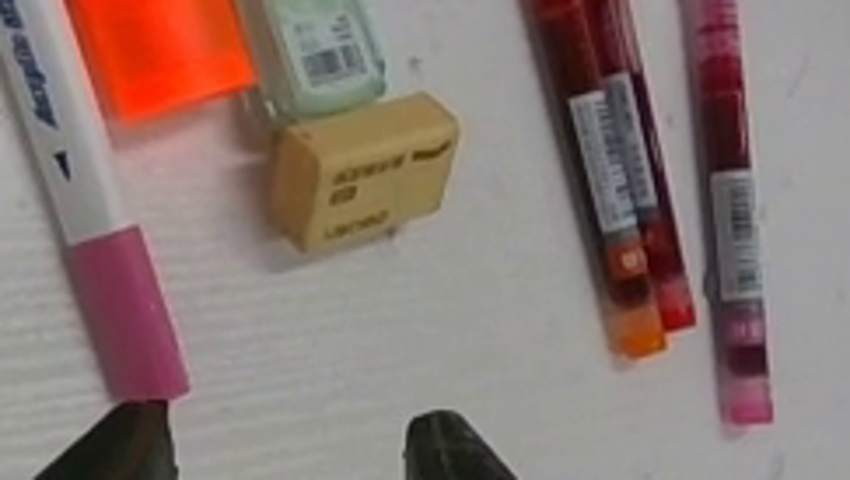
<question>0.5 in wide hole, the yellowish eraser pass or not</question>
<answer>no</answer>
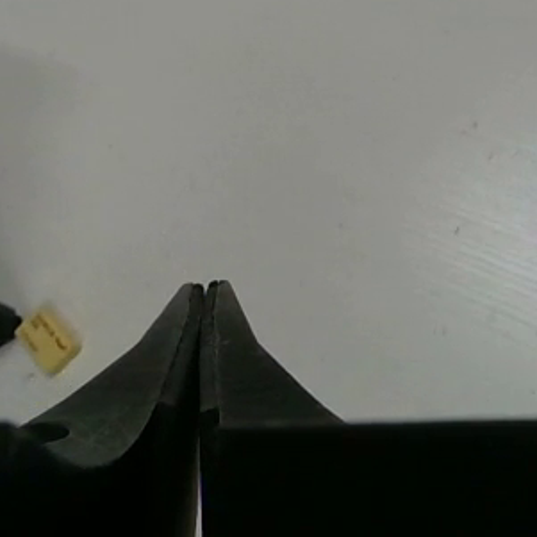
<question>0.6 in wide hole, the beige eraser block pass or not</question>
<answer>no</answer>
